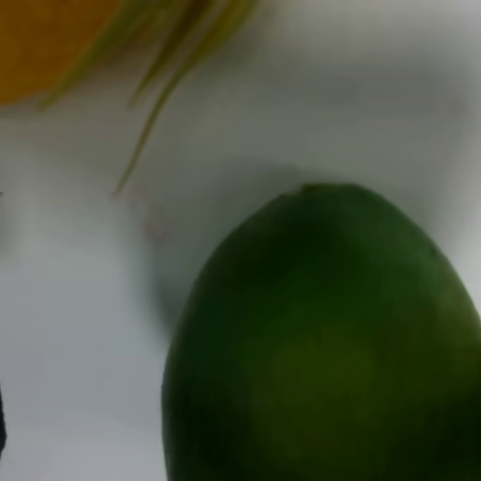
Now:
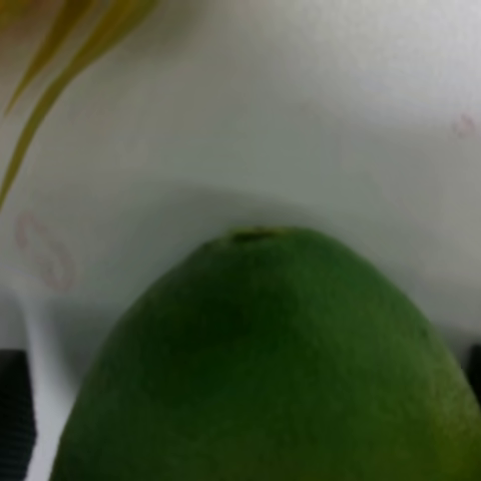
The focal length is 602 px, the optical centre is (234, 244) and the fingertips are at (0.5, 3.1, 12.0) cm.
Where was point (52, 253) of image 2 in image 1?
[153, 214]
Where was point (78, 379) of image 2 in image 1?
[172, 323]
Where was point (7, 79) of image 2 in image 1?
[130, 82]
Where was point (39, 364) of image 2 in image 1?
[140, 311]
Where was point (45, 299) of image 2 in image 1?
[145, 252]
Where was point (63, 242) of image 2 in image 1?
[162, 205]
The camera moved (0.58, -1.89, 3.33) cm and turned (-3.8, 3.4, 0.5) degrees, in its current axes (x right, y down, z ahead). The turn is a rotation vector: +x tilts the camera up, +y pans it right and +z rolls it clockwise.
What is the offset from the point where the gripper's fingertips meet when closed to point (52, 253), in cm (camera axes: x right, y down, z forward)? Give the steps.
Match in image 1: (153, 214)
Lens distortion: small
Without the rotation = (153, 214) rotated by (3.8, -3.4, -0.5) degrees = (115, 174)
Disparity in y = 174 - 253 = -79 px
Pixels from centre = 174 - 244 = -70 px
Depth = (focal length * move down - pixels from centre * move ahead) / disparity = (602 * (-1.89) - (-70) * 3.33) / (-79) = (-1137.78 - (-233.1)) / (-79) = -904.68 / (-79) = 11.5 cm
Right of the camera = (x - centre x) * depth / focal length = (52 - 234) * 11.5 / 602 = -3.5 cm
Down from the camera = (y - centre y) * depth / focal length = (253 - 244) * 11.5 / 602 = 0.2 cm
Offset = (right, down, depth) - fingertips = (-3.5, 0.2, 11.5) - (0.5, 3.1, 12.0) = (-4.0, -2.9, -0.5) cm
If I closed now, would that point be between the fingertips? no
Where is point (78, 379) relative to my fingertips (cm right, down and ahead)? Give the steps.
Match in image 1: (172, 323)
Lens distortion: small
Without the rotation = (172, 323) rotated by (3.8, -3.4, -0.5) degrees = (137, 284)
Disparity in y = 284 - 379 = -95 px
Pixels from centre = 284 - 244 = 40 px
Depth = (focal length * move down - pixels from centre * move ahead) / disparity = (602 * (-1.89) - 40 * 3.33) / (-95) = (-1137.78 - 133.2) / (-95) = -1270.98 / (-95) = 13.4 cm
Right of the camera = (x - centre x) * depth / focal length = (78 - 234) * 13.4 / 602 = -3.5 cm
Down from the camera = (y - centre y) * depth / focal length = (379 - 244) * 13.4 / 602 = 3.0 cm
Offset = (right, down, depth) - fingertips = (-3.5, 3.0, 13.4) - (0.5, 3.1, 12.0) = (-4.0, -0.1, 1.4) cm
If I closed now, would that point be between the fingertips? maybe
